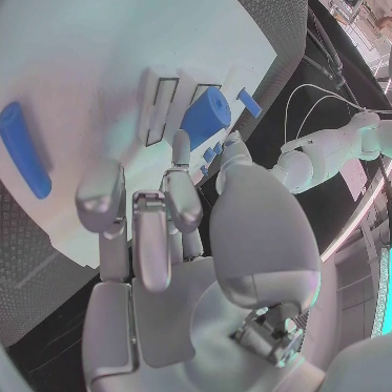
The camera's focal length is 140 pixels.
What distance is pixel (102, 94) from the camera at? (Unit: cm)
6.8 cm
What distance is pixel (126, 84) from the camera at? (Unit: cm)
7.6 cm
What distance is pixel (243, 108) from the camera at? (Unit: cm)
28.8 cm
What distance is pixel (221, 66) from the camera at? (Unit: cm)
12.9 cm
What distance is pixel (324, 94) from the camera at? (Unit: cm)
43.4 cm
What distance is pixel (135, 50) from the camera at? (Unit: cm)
6.3 cm
